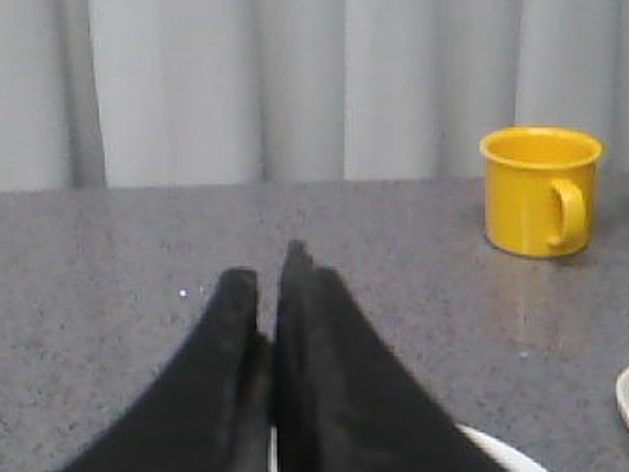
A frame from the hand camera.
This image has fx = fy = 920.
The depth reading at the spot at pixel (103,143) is 29.5 inches.
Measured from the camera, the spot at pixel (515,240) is 24.4 inches away.
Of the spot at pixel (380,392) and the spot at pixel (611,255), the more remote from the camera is the spot at pixel (611,255).
